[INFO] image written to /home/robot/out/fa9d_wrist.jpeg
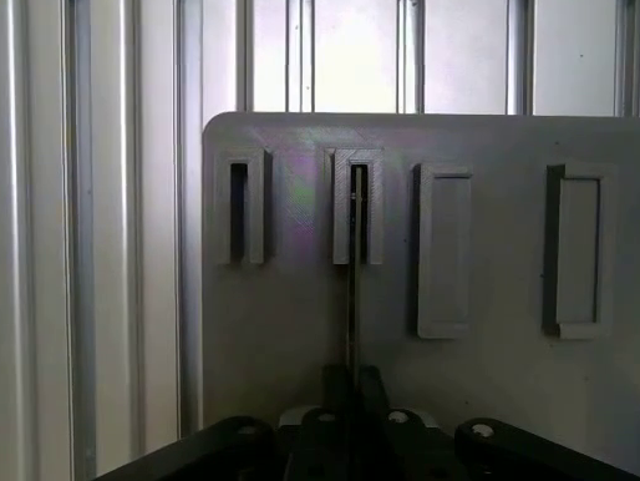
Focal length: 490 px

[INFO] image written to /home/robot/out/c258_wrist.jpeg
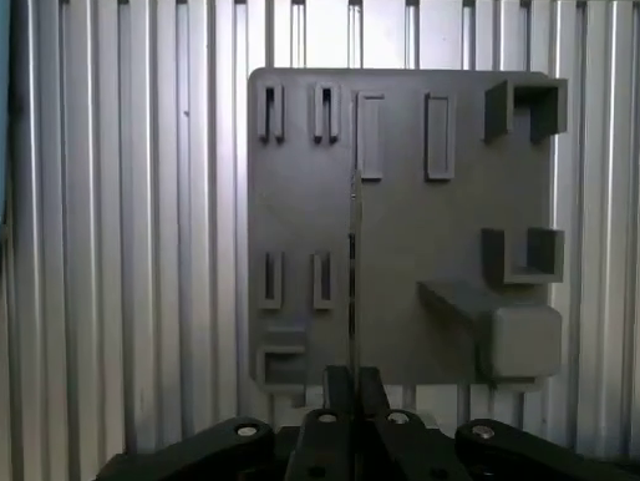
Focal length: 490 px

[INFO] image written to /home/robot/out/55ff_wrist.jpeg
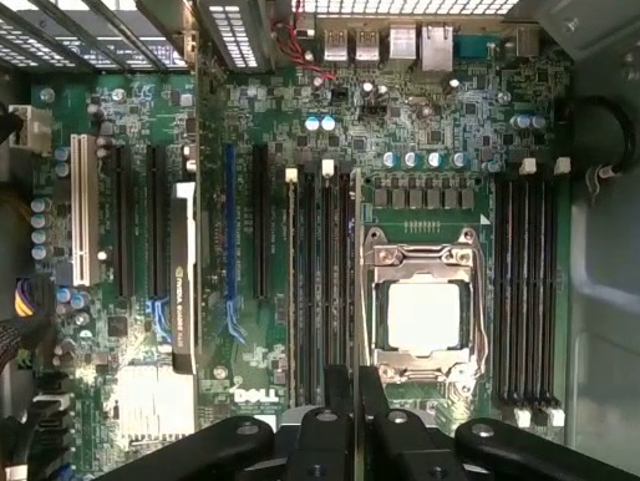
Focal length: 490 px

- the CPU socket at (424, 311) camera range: 29 centimeters.
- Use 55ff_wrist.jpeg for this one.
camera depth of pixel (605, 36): 21 centimeters.
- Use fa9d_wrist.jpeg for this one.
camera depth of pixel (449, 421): 18 centimeters.
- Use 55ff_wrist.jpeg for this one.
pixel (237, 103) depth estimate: 29 centimeters.
